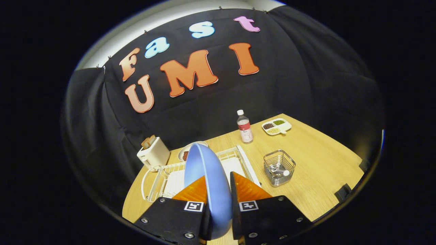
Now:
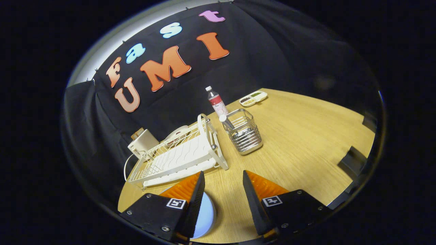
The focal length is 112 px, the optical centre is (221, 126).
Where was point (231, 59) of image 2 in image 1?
[259, 77]
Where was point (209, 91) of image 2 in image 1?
[241, 115]
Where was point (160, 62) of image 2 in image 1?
[185, 66]
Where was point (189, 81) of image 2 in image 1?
[213, 93]
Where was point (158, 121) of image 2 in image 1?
[171, 129]
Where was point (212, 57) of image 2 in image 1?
[242, 72]
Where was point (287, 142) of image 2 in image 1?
[307, 178]
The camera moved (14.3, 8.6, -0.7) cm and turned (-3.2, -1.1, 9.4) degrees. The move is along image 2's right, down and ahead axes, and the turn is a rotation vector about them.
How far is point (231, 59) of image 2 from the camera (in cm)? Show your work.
Match in image 1: (259, 77)
Lens distortion: too large to triangulate
Estimated depth: about 64.8 cm
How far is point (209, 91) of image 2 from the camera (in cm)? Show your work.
Match in image 1: (241, 115)
Lens distortion: too large to triangulate
Estimated depth: about 51.4 cm
